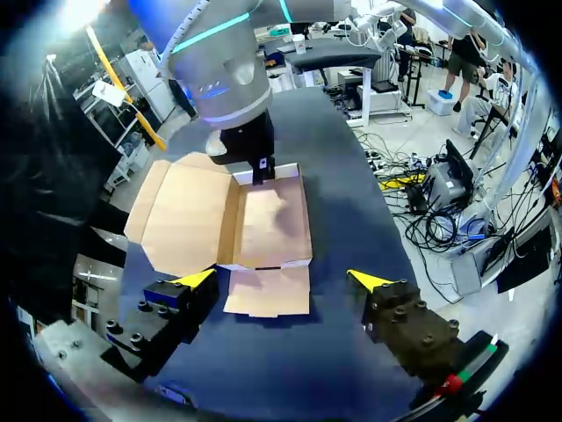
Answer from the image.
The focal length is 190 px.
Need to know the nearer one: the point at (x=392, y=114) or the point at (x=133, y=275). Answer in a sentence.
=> Between the point at (x=392, y=114) and the point at (x=133, y=275), the lens is nearest to the point at (x=133, y=275).
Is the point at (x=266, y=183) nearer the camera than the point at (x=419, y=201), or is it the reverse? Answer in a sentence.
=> In the depth comparison of the point at (x=266, y=183) and the point at (x=419, y=201), the closer one is the point at (x=266, y=183).
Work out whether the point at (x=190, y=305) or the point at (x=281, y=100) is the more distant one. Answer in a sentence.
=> Comparing the point at (x=190, y=305) with the point at (x=281, y=100), the object at greater depth is the point at (x=281, y=100).
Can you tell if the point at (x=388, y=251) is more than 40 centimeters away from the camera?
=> no
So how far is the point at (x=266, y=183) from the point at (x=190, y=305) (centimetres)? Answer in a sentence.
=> The estimated distance from the point at (x=190, y=305) to the point at (x=266, y=183) is 33.7 centimeters.
